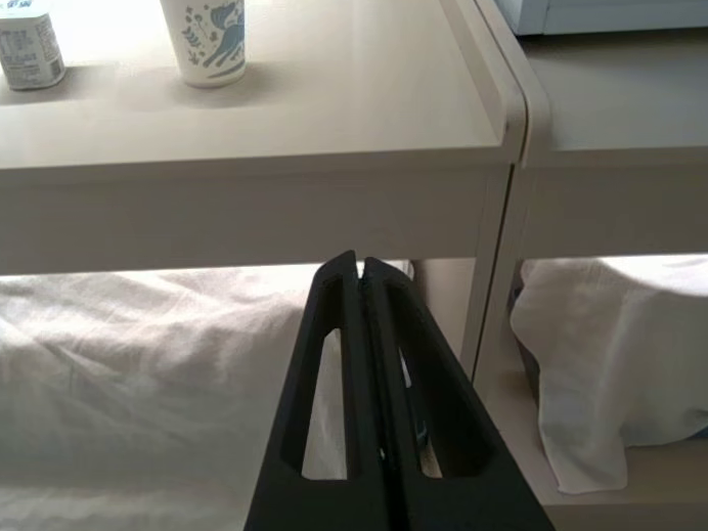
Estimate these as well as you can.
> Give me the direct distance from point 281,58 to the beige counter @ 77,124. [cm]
18.0
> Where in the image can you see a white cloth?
55,411
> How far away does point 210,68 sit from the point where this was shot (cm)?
52.1
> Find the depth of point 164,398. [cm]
75.7
